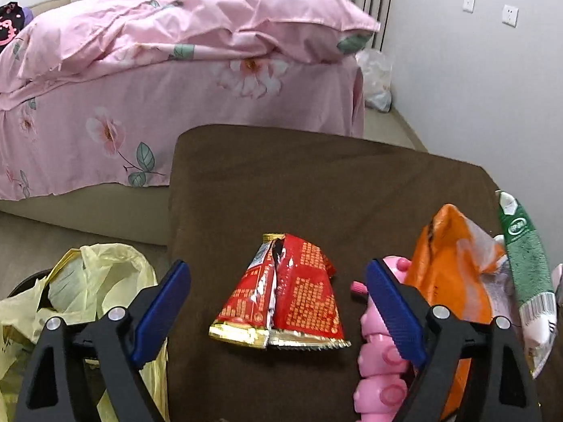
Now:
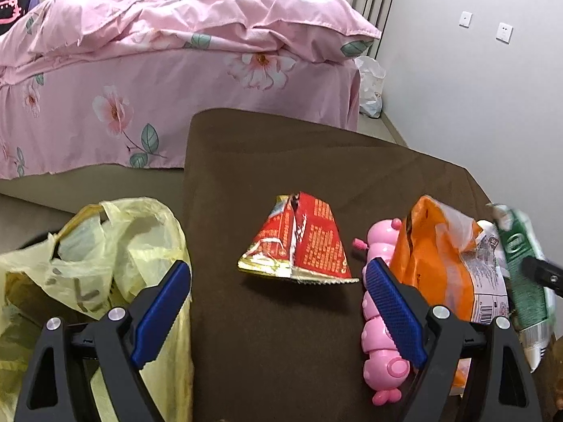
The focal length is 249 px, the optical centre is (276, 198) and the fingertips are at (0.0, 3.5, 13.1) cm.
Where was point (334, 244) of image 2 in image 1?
[324, 299]
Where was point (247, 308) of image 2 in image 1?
[224, 370]
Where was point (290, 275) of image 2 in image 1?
[267, 344]
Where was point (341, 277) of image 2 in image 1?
[332, 338]
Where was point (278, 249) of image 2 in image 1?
[253, 313]
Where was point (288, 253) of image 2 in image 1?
[265, 319]
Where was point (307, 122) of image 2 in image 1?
[306, 132]
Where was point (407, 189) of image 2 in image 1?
[418, 205]
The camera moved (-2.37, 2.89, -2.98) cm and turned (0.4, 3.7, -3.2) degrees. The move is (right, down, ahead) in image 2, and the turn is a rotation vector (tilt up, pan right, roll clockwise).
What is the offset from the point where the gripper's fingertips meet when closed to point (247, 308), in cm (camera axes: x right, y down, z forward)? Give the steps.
In image 1: (224, 370)
Lens distortion: too large to triangulate
Depth ≈ 14.3 cm
Right of the camera ≈ -1.8 cm
Down from the camera ≈ 6.8 cm
From the fingertips = (right, down, depth) - fingertips = (-1.8, 6.8, 14.3) - (0.0, 3.5, 13.1) = (-1.8, 3.3, 1.2) cm
Would closing now pinch that exact spot? no
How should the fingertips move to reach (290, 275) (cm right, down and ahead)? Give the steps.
In image 1: (267, 344)
Lens distortion: too large to triangulate
Depth ≈ 14.2 cm
Right of the camera ≈ 0.8 cm
Down from the camera ≈ 4.6 cm
From the fingertips = (right, down, depth) - fingertips = (0.8, 4.6, 14.2) - (0.0, 3.5, 13.1) = (0.8, 1.1, 1.1) cm
Would closing now pinch that exact spot? maybe
